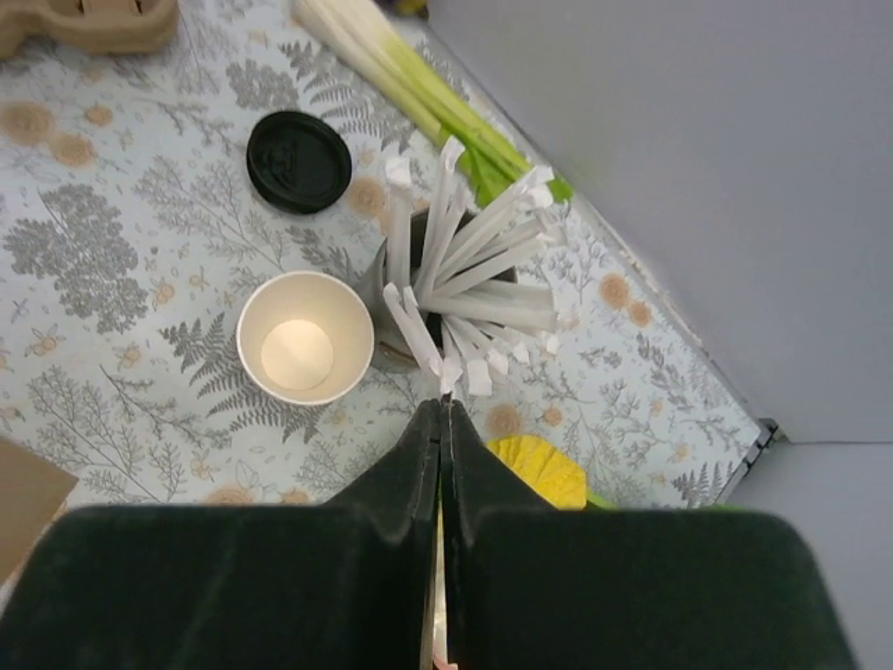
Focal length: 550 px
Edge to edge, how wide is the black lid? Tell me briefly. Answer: Close to 9.1 centimetres.
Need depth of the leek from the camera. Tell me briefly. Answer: Roughly 52.4 centimetres from the viewpoint.
